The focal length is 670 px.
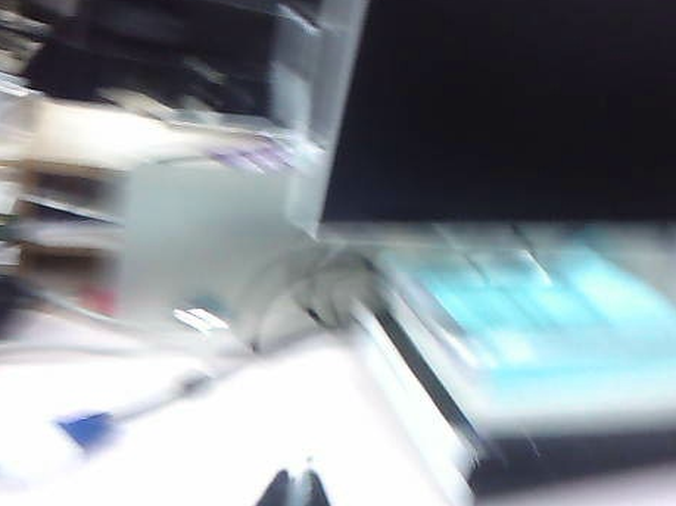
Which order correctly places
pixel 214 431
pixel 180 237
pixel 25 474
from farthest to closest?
pixel 180 237
pixel 214 431
pixel 25 474

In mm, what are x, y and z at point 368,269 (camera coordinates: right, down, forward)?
(29, 16, 634)

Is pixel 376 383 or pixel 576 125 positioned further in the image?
pixel 376 383

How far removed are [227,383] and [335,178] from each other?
22.0 centimetres

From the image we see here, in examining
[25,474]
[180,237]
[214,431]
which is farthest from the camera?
[180,237]

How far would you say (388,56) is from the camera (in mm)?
392

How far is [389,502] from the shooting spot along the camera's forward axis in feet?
1.524

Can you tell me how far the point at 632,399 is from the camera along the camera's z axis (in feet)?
1.751

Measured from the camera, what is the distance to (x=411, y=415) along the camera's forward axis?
52.0 centimetres

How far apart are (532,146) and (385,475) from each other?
0.852 ft

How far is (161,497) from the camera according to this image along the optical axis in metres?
0.436

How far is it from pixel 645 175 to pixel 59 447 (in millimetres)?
482

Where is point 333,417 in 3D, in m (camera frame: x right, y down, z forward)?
(-0.003, 0.130, 0.536)

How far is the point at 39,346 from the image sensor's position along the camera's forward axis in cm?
55.2

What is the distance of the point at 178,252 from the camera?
58.7 centimetres

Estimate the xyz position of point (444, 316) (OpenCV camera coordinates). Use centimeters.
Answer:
(8.0, 4.8, 50.5)

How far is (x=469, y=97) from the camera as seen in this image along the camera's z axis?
0.431 m

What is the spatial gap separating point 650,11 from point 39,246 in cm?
52.8

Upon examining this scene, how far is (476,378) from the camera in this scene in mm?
470

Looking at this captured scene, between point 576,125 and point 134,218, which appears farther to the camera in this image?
point 134,218

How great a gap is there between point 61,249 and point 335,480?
325 mm

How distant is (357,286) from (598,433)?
0.253 meters

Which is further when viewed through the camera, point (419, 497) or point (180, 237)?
point (180, 237)
